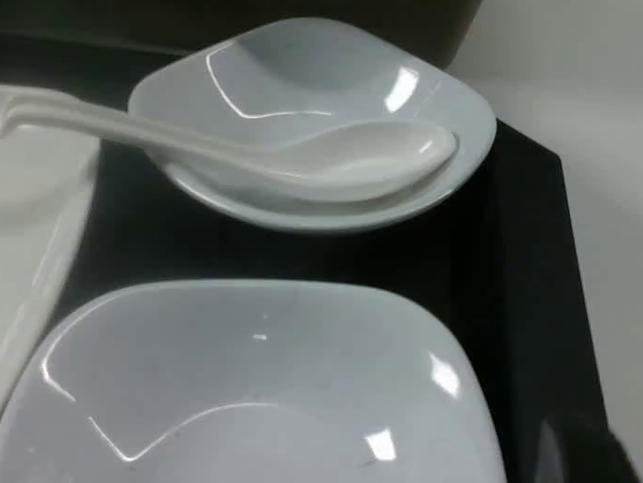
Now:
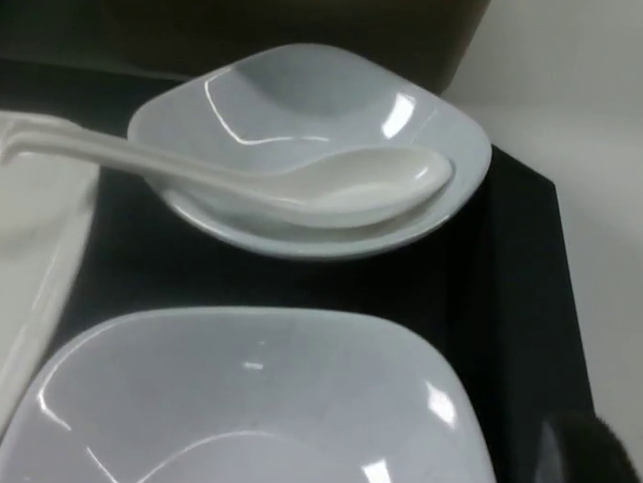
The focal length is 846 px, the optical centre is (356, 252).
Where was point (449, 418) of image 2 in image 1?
[452, 389]
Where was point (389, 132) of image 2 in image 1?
[392, 106]
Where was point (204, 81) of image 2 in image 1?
[205, 56]
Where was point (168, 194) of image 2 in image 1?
[169, 167]
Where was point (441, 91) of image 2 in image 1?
[445, 65]
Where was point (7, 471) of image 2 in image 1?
[9, 442]
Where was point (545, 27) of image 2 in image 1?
[550, 3]
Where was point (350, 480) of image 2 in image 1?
[353, 450]
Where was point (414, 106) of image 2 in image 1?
[417, 80]
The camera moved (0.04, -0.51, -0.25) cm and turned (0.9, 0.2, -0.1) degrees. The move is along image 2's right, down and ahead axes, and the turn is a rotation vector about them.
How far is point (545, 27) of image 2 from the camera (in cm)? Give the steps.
In image 1: (550, 3)
Lens distortion: small
Without the rotation = (550, 3) rotated by (-0.9, -0.2, 0.1) degrees = (546, 18)
Shift in y = 18 − 27 = -9 px, too small to triangulate
Depth ≈ 48.9 cm
